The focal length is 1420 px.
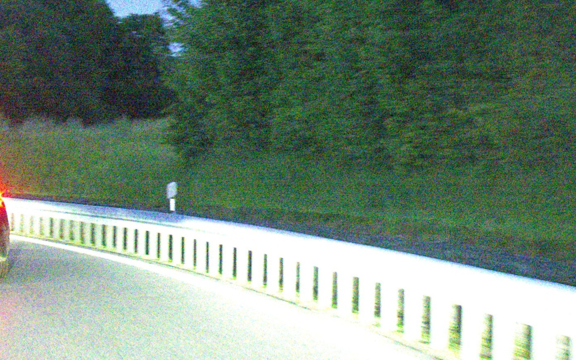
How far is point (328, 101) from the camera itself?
936 inches

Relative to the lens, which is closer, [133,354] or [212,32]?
[133,354]

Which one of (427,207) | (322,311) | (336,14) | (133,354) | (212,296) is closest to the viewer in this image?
(133,354)

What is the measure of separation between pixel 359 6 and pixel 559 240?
923 centimetres

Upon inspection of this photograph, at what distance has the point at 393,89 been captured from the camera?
68.6ft

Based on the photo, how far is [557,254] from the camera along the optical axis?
12.8 meters

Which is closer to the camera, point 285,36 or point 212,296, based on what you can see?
point 212,296

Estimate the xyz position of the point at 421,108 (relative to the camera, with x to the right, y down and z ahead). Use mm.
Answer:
(1917, -1021, 20596)

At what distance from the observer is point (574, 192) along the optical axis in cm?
1541

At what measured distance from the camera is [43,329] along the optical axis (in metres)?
13.4

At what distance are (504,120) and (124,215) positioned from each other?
880 centimetres

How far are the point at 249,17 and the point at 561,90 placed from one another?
10.2 metres

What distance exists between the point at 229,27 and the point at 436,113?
6.57 metres

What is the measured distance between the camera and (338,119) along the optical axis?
77.2 feet

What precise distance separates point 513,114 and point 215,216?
6.90 m

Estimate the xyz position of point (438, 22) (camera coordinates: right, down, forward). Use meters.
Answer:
(2.11, -2.19, 19.99)

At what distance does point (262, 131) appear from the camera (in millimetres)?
26292

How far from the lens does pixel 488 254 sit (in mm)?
13691

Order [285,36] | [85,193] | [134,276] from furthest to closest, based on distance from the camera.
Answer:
[85,193]
[285,36]
[134,276]

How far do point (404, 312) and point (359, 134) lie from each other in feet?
29.7

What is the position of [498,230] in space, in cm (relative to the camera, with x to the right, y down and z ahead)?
(215, 52, 1460)

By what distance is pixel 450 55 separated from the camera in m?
19.8
